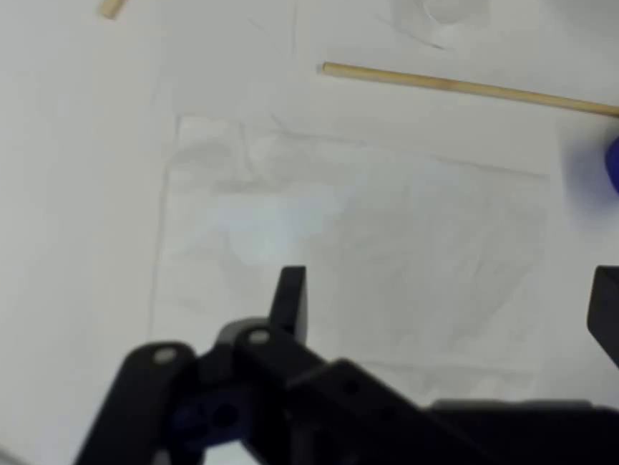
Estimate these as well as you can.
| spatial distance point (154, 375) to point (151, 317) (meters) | 0.15 |
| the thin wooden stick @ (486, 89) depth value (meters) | 0.28 |
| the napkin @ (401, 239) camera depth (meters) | 0.27 |
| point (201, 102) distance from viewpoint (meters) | 0.25 |
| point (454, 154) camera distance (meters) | 0.28 |
